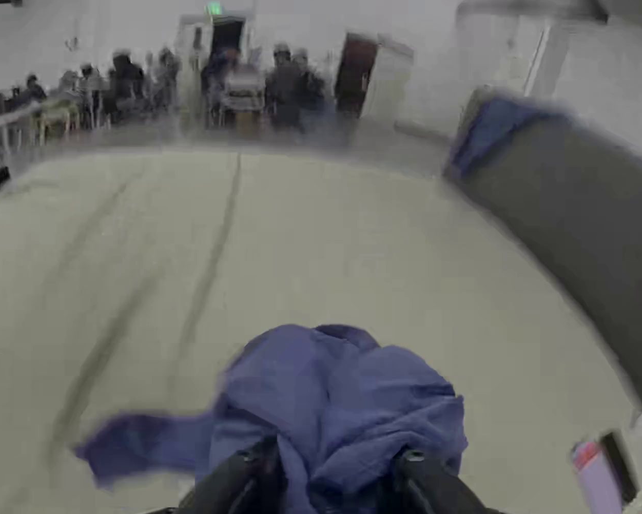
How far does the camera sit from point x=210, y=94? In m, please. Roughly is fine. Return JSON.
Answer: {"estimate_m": 3.21}
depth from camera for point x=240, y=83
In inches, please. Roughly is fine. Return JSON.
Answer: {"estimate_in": 114}
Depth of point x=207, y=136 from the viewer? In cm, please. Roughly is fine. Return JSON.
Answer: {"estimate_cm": 325}
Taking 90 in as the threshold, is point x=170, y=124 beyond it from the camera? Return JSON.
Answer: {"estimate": true}
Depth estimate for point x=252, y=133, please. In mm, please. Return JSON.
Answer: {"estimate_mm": 3598}
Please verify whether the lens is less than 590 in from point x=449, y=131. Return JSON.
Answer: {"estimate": true}
